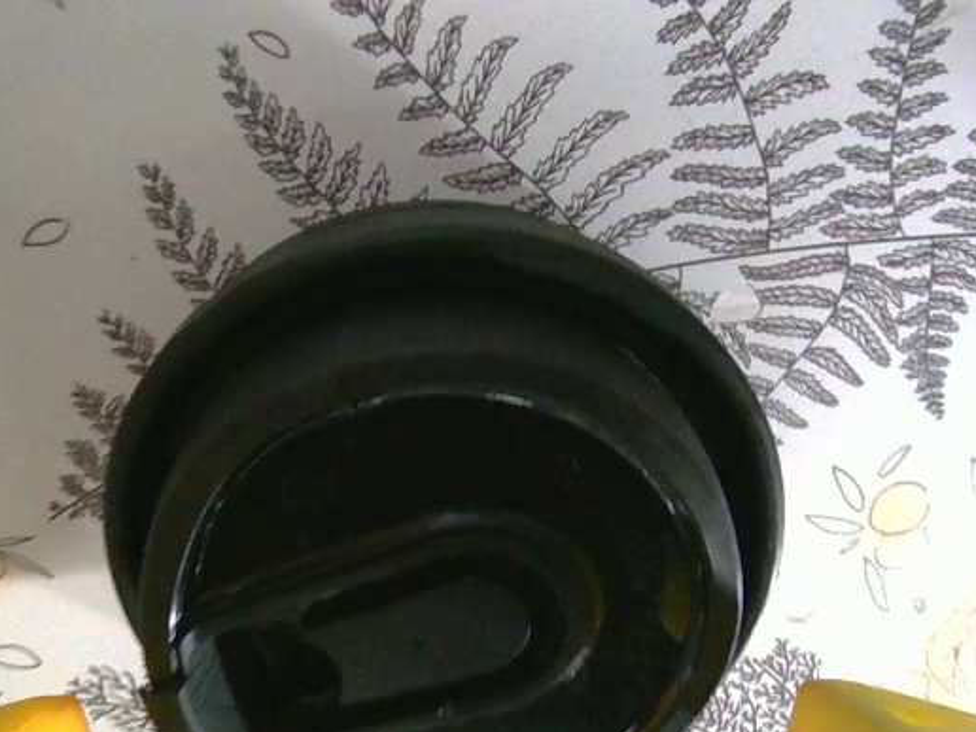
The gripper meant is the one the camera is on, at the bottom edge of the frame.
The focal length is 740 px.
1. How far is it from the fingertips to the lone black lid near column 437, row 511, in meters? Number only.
0.032
